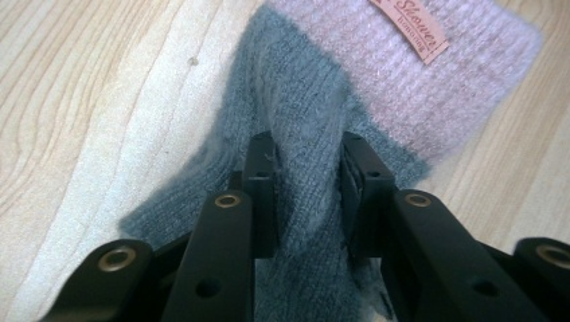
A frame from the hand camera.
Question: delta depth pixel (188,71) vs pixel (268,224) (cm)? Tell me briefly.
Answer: My estimate is 4.7 centimeters.

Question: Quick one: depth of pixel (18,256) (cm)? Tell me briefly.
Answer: It's 11.2 centimeters away.

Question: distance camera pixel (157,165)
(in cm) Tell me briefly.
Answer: 11.9 centimeters, roughly.

